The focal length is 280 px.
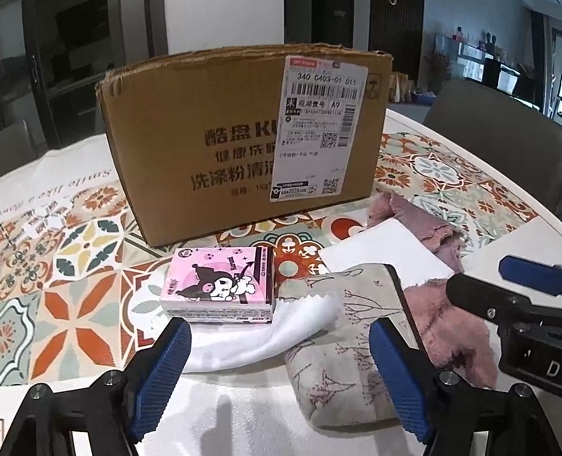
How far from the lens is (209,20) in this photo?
108.3 centimetres

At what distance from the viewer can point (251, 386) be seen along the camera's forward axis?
0.481ft

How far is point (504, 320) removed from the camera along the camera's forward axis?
95 mm

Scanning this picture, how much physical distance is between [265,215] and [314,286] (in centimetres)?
10.9

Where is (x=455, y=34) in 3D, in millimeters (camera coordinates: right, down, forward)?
(1898, -2168, 2131)

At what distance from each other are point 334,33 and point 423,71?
3.440 feet

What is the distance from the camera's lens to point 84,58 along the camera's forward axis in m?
2.400

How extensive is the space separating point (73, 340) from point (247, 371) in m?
0.138

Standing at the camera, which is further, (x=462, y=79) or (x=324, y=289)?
(x=462, y=79)

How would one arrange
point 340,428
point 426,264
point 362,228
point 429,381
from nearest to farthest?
point 429,381 < point 340,428 < point 426,264 < point 362,228

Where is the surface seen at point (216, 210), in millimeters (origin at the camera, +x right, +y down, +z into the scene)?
(-55, -16, 237)

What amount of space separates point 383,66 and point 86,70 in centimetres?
383.8

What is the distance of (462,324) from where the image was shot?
16.4 cm

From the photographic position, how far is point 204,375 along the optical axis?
0.496 feet

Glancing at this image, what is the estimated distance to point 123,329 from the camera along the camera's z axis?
0.173 m

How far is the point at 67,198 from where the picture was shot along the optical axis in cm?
32.4

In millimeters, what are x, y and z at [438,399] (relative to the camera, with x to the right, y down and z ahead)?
(46, 49, 62)

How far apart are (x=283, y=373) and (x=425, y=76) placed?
3227 millimetres

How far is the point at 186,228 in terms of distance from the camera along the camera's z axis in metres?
0.237

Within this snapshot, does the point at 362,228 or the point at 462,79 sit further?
the point at 462,79

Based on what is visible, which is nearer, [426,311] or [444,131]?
[426,311]

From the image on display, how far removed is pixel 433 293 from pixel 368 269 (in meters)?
0.049

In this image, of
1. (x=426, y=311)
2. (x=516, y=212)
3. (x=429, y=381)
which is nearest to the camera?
(x=429, y=381)
